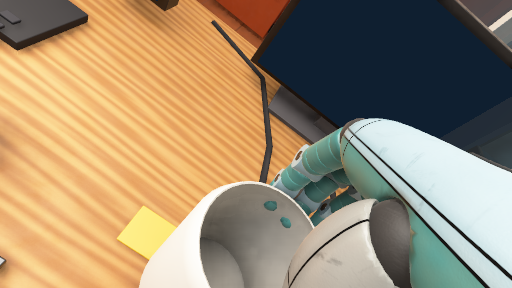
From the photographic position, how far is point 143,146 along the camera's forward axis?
0.488m

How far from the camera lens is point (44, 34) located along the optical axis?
1.609 feet

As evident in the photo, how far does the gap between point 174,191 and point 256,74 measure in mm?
420

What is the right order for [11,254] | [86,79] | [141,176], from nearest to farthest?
[11,254]
[141,176]
[86,79]

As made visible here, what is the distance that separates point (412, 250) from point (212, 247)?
0.234 metres

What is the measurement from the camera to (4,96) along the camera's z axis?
0.417 metres

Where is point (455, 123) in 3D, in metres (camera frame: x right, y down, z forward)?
(0.422, -0.043, 0.618)

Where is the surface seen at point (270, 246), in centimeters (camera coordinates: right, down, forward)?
(1.2, 8.5, 24.1)

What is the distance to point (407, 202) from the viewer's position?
79mm

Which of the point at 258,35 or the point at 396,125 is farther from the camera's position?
the point at 258,35

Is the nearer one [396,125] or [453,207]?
[453,207]

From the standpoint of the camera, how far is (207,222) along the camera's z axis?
25.0 centimetres

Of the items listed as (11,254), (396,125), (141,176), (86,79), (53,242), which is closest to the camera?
(396,125)

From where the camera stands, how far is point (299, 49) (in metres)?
0.634

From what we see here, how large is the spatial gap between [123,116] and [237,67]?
1.117 ft

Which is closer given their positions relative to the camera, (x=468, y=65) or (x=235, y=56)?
(x=468, y=65)

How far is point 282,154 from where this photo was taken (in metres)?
0.656

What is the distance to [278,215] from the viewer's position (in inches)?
8.78

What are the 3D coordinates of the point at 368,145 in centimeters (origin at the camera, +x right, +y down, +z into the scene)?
(4.3, 0.1, 11.0)

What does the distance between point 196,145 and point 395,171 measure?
0.481m

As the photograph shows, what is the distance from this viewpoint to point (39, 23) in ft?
1.611

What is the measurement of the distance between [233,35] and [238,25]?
1.668 m

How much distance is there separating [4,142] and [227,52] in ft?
1.682
